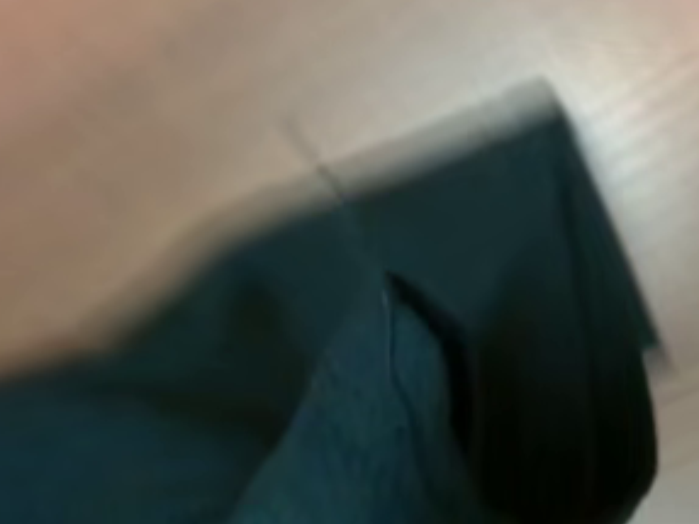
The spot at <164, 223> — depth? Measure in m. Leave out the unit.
0.391
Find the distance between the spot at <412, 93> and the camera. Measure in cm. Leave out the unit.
35.4
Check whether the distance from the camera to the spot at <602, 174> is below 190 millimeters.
no
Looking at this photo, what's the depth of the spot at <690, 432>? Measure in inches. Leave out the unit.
12.5
